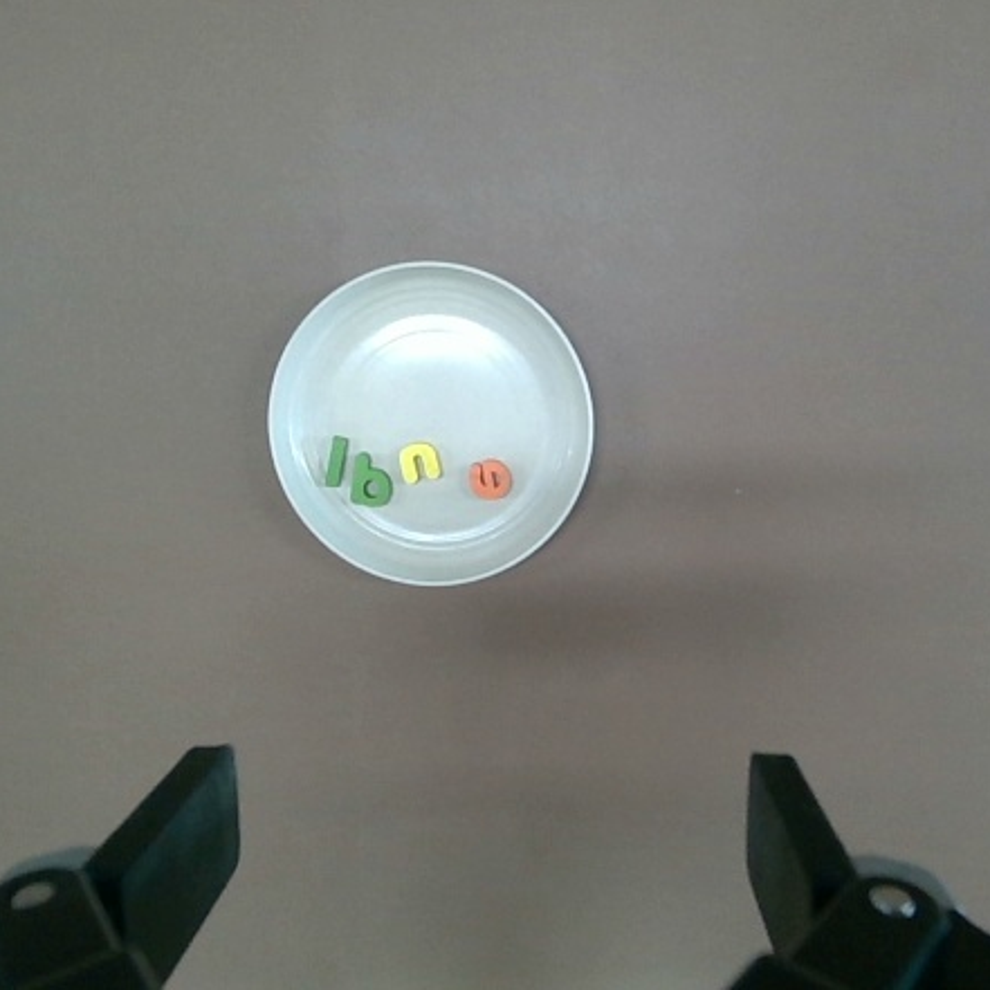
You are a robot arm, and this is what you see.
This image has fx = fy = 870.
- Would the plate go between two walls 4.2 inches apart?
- No
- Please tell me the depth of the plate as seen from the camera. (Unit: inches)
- 22 inches
